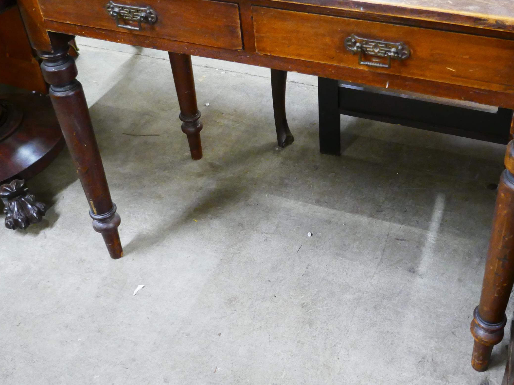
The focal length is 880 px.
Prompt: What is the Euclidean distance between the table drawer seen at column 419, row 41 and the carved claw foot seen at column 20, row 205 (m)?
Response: Approximately 1.15 m.

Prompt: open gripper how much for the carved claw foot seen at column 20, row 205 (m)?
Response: Around 0.11 m across.

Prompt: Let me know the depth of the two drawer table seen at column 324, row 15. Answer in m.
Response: Its depth is about 1.43 m.

